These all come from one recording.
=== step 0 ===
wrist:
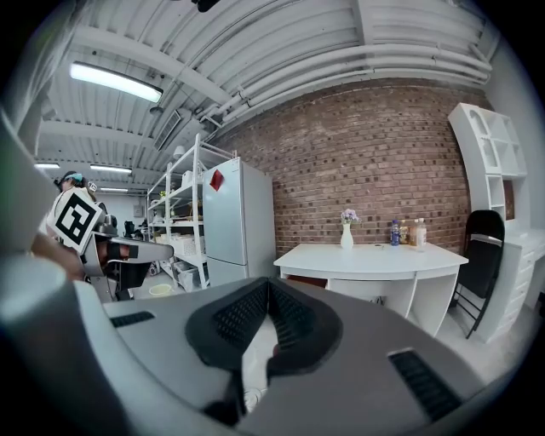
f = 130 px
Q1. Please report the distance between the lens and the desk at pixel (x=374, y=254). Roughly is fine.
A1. about 71 centimetres

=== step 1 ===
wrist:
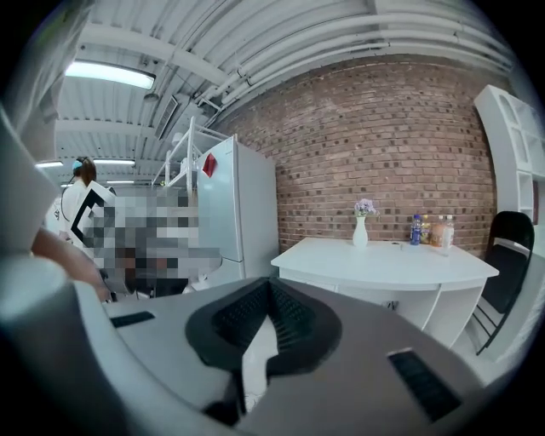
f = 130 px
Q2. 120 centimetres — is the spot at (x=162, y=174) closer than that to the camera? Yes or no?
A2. no

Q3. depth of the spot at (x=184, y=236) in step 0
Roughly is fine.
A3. about 152 centimetres

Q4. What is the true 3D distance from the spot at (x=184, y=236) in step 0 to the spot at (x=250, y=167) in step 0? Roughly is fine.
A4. about 128 centimetres

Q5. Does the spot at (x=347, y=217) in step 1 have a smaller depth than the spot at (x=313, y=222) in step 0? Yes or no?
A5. yes

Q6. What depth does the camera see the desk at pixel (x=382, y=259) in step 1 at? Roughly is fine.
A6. about 54 centimetres

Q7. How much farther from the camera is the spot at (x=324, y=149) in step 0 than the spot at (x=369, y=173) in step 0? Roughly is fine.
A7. about 20 centimetres

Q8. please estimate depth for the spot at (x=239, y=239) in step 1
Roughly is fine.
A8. about 83 centimetres

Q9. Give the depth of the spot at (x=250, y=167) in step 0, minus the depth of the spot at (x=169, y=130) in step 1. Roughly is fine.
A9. -82 centimetres

